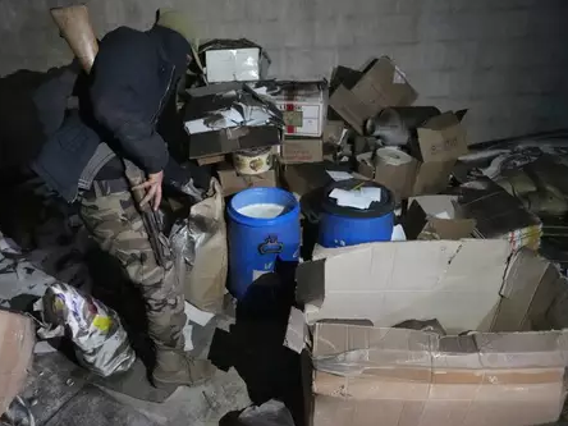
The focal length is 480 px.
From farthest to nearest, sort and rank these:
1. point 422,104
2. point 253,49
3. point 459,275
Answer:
point 422,104, point 253,49, point 459,275

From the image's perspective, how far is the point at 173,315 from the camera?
192cm

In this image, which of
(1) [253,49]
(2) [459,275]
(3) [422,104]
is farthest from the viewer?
(3) [422,104]

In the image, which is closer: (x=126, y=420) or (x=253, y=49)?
(x=126, y=420)

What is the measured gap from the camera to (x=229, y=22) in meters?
2.89

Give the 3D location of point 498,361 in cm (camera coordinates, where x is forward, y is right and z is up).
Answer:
(132, 55, -39)

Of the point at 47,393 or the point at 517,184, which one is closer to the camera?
the point at 47,393

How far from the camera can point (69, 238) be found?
107 inches

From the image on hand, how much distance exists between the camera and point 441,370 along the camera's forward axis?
132 cm

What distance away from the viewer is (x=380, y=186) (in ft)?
7.12

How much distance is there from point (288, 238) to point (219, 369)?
2.05 ft

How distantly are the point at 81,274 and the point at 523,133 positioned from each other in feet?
9.75

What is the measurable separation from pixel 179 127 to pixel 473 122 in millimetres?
1954

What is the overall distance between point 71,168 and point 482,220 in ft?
6.03

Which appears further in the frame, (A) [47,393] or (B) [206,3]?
(B) [206,3]

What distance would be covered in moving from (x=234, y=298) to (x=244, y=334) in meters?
0.21

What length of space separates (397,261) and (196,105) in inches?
53.6

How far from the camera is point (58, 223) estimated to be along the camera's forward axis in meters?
2.80

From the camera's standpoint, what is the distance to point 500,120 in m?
3.37

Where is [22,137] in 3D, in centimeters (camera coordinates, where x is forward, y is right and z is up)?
(331, -188, 54)

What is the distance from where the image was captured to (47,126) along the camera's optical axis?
6.58ft

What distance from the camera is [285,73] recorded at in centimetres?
311

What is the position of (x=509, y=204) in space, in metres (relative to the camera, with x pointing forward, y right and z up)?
(2.46, 1.09, 0.04)
